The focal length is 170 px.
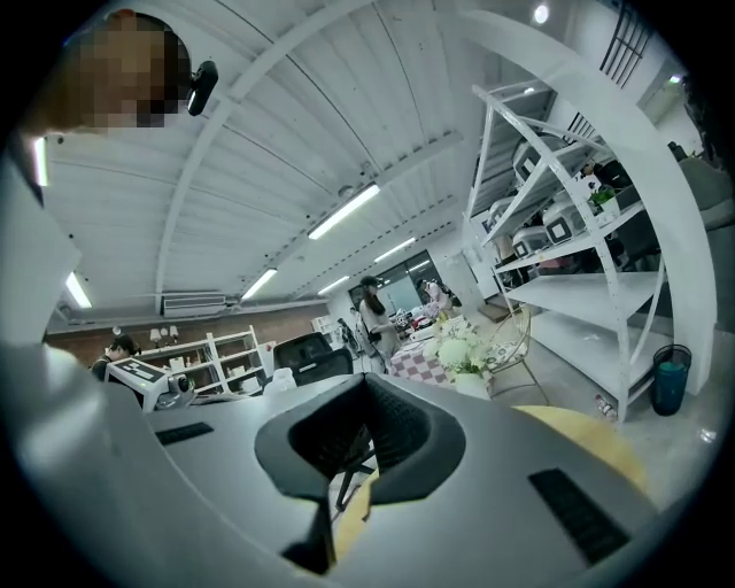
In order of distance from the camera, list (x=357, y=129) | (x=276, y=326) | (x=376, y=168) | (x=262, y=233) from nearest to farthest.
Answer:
1. (x=357, y=129)
2. (x=376, y=168)
3. (x=262, y=233)
4. (x=276, y=326)

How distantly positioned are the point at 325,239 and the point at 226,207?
1937 millimetres

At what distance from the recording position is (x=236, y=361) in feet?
11.332

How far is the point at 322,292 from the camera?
5.074m

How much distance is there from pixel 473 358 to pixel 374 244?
14.342 feet

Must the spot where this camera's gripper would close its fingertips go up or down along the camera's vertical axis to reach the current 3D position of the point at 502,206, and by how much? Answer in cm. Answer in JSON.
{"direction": "up", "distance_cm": 93.1}

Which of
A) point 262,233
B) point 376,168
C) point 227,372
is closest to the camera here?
point 376,168

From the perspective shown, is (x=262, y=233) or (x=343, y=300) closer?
(x=262, y=233)

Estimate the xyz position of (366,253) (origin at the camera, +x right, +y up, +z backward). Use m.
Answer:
(-0.021, 0.994, -4.627)

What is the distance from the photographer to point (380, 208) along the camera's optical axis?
3095 millimetres

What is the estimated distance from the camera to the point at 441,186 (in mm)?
3025

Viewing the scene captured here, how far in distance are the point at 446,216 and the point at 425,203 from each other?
3.818 ft

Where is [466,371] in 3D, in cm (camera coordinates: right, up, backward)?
(23.3, -19.2, -35.4)

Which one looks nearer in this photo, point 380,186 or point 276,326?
point 380,186

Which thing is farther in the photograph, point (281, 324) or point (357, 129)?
point (281, 324)

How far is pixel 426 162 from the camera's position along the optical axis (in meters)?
2.017

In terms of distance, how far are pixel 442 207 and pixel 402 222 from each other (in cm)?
102.0

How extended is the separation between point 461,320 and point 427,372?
0.663 meters

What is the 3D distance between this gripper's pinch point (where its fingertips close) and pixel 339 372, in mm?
961

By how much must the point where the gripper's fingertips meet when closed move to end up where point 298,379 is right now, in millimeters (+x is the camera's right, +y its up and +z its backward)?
(-356, -414, -705)

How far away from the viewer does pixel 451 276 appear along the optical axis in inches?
187.19

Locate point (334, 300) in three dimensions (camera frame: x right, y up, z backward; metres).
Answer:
(-1.035, -0.326, -5.393)

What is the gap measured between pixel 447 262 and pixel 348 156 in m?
4.028

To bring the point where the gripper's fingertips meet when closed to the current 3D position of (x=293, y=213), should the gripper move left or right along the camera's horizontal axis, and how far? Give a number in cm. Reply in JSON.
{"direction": "left", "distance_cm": 107.4}

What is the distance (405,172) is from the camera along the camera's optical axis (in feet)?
6.876

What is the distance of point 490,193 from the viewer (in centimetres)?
161.6

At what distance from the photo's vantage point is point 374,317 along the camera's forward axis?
1743mm
